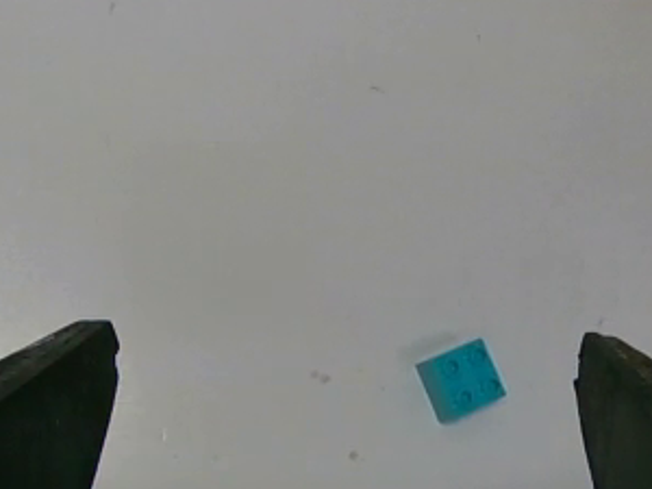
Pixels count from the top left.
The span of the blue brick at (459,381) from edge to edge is 34 millimeters.
